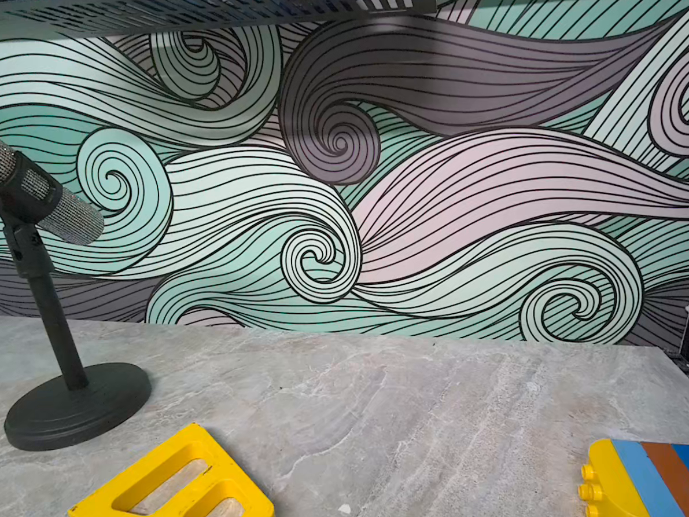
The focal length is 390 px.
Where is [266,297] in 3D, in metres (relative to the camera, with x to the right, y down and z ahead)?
(-0.108, 0.054, 0.567)

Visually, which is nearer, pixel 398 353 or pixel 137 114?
pixel 398 353

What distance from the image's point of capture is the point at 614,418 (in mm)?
283

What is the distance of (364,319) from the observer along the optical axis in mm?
539

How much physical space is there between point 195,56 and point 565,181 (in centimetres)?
45.0

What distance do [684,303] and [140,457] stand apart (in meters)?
0.590

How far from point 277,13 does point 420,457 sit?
0.403 meters

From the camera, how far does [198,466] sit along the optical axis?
27.6cm

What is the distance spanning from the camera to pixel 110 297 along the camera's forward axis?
625 millimetres

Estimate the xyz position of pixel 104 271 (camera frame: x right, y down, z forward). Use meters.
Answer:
(-0.354, 0.021, 0.613)

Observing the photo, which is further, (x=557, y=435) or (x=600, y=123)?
(x=600, y=123)

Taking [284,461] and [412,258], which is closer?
[284,461]

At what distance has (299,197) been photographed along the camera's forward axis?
51.3 cm

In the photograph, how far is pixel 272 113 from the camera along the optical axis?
493mm

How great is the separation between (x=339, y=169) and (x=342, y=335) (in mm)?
198

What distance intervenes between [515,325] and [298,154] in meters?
0.345

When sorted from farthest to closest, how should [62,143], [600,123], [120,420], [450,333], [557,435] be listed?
1. [62,143]
2. [450,333]
3. [600,123]
4. [120,420]
5. [557,435]

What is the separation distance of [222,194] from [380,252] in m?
0.221

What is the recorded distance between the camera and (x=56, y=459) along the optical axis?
297 millimetres

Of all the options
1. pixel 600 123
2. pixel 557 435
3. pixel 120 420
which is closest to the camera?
pixel 557 435

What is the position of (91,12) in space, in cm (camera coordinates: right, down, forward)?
(-23.6, -21.4, 40.8)

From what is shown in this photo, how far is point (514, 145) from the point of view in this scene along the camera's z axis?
0.436 m

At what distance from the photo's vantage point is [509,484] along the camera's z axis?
238 millimetres
